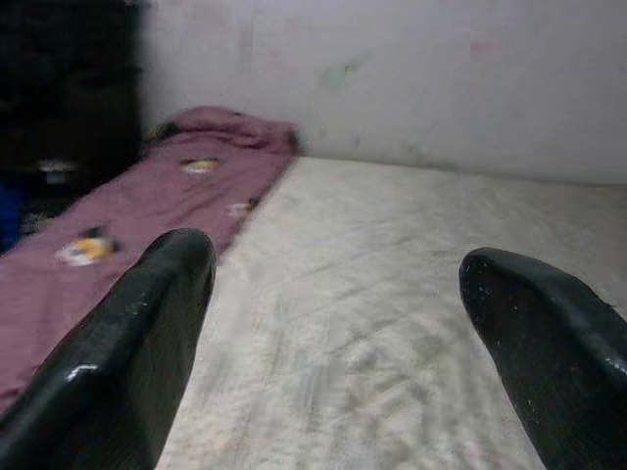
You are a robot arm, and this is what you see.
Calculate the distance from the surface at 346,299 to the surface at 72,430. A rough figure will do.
704 mm
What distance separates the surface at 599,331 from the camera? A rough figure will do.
62 mm
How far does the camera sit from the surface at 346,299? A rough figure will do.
742 mm
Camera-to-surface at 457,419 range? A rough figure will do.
531 mm
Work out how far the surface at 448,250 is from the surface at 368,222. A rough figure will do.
204 mm
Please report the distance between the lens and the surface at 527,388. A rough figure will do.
77 mm
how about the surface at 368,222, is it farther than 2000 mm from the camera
no
